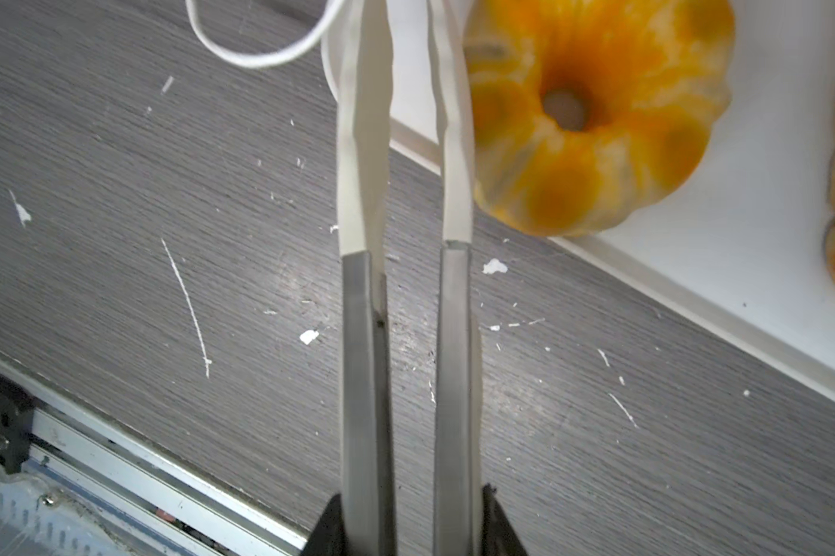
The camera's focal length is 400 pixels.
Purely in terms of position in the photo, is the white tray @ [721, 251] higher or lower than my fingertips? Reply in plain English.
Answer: The white tray @ [721, 251] is higher in the photo.
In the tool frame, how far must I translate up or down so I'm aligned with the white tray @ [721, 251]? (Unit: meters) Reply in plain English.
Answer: The up/down offset of the white tray @ [721, 251] from the tool axis, in the tool frame, is 0.024 m up.
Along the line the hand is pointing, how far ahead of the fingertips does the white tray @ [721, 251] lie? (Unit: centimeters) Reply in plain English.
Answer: Projected onto the approach axis, the distance from the fingertips to the white tray @ [721, 251] comes to 9.2 cm.
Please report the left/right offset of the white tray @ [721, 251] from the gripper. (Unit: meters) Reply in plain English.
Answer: The arm's lateral step to align the jaws with the white tray @ [721, 251] is 0.130 m right.
